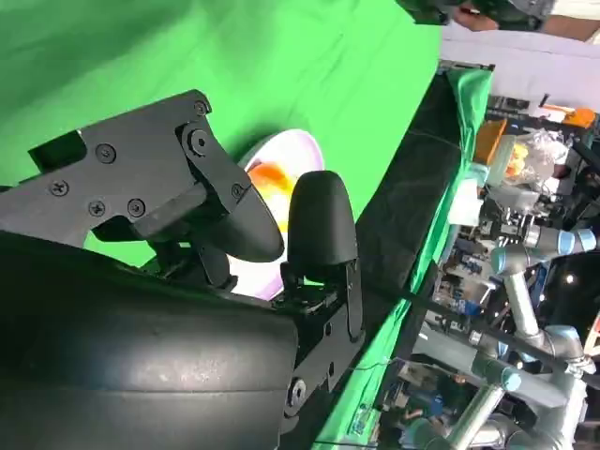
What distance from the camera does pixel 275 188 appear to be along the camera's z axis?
354 millimetres

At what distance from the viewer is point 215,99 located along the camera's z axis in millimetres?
283

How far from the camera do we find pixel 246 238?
0.413 feet

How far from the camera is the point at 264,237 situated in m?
0.13

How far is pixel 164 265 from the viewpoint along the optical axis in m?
0.13

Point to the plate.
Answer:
(292, 150)
